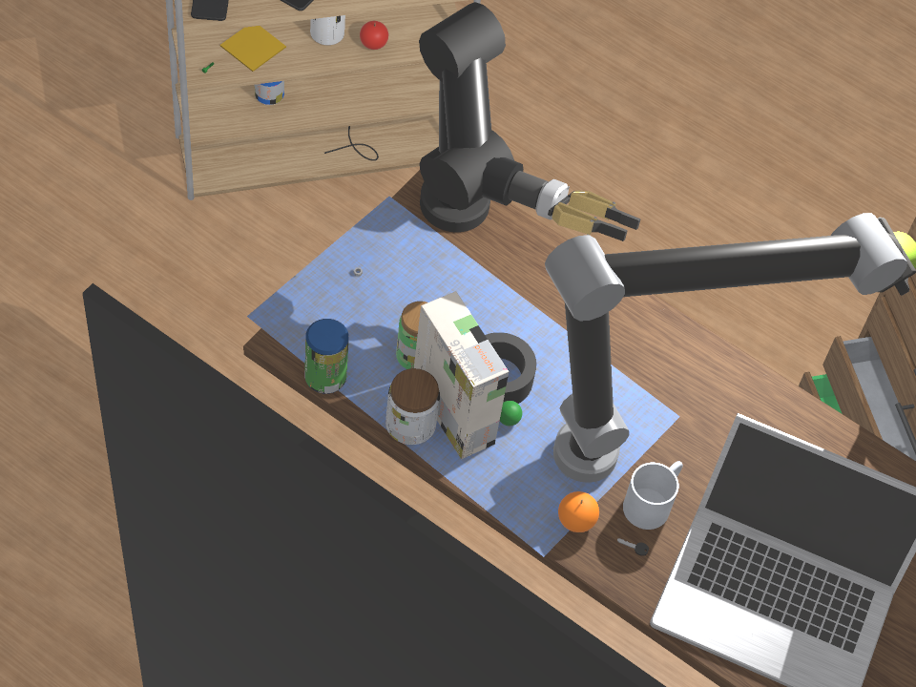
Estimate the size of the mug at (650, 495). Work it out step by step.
Real size: about 10.2 cm
Endpoints: (640, 527), (661, 464)
Size in pixels = sqrt((661 - 640)^2 + (527 - 464)^2) = 66 px
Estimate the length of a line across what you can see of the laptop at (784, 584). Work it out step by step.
Real size: about 33.9 cm
Endpoints: (749, 669), (838, 455)
Size in pixels = sqrt((838 - 749)^2 + (669 - 455)^2) = 232 px
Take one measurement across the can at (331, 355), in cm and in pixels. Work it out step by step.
Real size: about 6.4 cm
Endpoints: (306, 355), (348, 356)
Size in pixels = sqrt((348 - 306)^2 + (356 - 355)^2) = 42 px
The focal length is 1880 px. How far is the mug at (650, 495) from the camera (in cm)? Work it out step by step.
Depth = focal length * real size / size in pixels = 1880 * 10.2 / 66 = 290.5 cm
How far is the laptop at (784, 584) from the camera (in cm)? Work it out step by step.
Depth = focal length * real size / size in pixels = 1880 * 33.9 / 232 = 274.7 cm
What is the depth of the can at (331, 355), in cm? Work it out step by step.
Depth = focal length * real size / size in pixels = 1880 * 6.4 / 42 = 286.5 cm
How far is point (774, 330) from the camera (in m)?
4.213
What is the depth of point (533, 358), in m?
2.967
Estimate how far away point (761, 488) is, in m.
2.819
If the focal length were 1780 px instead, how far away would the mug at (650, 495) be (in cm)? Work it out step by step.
Depth = focal length * real size / size in pixels = 1780 * 10.2 / 66 = 275.1 cm
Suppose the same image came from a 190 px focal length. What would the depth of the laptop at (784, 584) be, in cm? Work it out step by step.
Depth = focal length * real size / size in pixels = 190 * 33.9 / 232 = 27.8 cm
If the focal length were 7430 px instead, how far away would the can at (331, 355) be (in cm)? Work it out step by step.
Depth = focal length * real size / size in pixels = 7430 * 6.4 / 42 = 1132.2 cm
